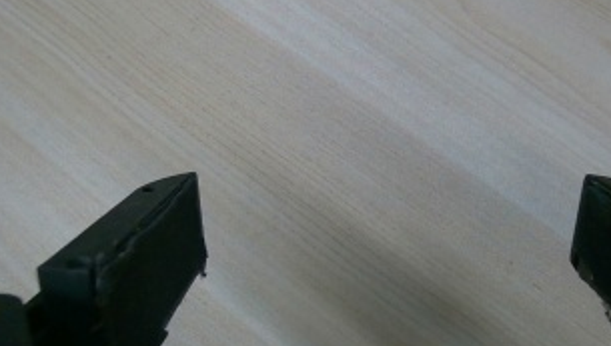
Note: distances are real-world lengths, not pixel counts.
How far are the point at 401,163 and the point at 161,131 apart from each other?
84 mm

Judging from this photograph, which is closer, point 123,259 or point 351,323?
point 123,259

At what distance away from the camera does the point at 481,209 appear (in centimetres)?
13.6

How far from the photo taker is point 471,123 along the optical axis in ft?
0.47

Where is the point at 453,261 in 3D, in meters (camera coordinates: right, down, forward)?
(0.047, 0.028, 0.134)

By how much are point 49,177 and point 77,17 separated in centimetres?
6.3

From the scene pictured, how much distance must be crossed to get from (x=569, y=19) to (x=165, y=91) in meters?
0.15

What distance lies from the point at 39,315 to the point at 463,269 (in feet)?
0.36

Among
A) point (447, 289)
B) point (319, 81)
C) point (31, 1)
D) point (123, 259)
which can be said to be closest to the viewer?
point (123, 259)

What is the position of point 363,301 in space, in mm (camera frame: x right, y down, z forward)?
(18, 40, 134)

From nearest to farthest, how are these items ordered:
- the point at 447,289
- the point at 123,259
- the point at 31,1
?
the point at 123,259, the point at 447,289, the point at 31,1

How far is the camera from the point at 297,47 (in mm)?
159

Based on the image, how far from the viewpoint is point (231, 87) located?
158 millimetres

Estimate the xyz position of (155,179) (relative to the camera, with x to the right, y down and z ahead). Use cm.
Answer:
(-5.0, 0.2, 15.3)

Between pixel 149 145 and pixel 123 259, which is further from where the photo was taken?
pixel 149 145

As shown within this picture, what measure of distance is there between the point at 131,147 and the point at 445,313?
11.8 cm

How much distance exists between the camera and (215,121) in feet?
0.51

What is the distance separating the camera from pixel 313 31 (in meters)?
0.16

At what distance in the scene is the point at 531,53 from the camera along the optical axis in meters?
0.15

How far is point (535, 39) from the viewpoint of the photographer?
0.15 m

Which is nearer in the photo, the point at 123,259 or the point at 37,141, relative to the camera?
the point at 123,259

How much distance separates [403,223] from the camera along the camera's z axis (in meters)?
0.14

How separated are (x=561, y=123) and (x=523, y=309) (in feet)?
0.21
